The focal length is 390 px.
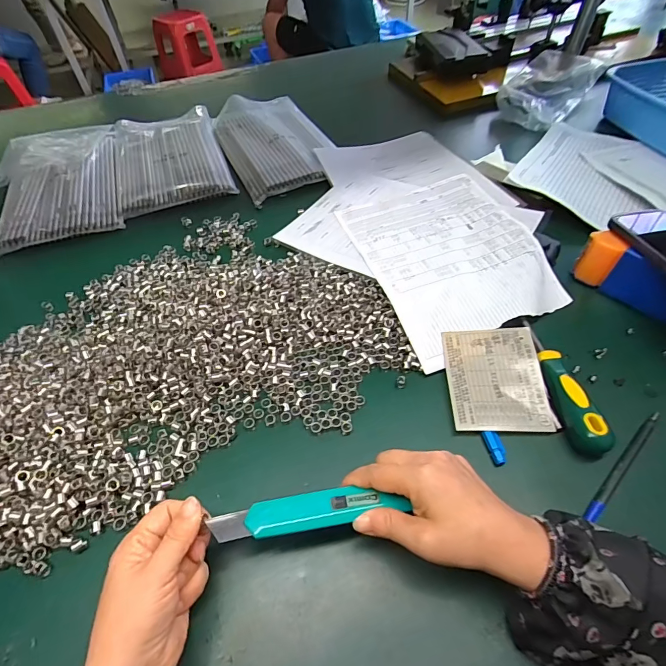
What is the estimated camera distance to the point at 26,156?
2.277 ft

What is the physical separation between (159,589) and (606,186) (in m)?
0.761

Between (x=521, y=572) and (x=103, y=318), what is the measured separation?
0.488 metres

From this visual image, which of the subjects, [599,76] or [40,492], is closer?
[40,492]

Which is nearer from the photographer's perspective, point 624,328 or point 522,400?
point 522,400

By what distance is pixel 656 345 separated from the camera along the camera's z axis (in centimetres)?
43.5

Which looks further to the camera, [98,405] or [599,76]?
[599,76]

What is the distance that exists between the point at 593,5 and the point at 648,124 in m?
0.298

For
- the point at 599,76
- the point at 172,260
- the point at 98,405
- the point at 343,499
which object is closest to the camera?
the point at 343,499

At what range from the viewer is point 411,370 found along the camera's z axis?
0.413 metres

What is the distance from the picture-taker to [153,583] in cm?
24.1

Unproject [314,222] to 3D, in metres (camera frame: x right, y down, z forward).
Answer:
(-0.026, -0.159, 0.567)

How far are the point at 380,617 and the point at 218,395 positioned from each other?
23.7cm

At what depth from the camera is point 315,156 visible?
69.0cm

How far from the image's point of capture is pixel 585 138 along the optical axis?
0.719 m

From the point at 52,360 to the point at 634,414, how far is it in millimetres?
614

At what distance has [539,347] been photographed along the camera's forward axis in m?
0.419

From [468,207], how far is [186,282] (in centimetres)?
39.4

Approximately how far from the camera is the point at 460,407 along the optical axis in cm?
37.7

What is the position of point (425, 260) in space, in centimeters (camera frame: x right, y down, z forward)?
(11.4, -8.9, 48.9)

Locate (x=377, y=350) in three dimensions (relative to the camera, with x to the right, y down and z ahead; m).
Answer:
(0.049, 0.019, 0.427)

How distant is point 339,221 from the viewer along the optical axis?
56.3 centimetres

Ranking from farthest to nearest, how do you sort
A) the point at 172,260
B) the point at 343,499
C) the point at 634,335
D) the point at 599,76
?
the point at 599,76 > the point at 172,260 > the point at 634,335 > the point at 343,499
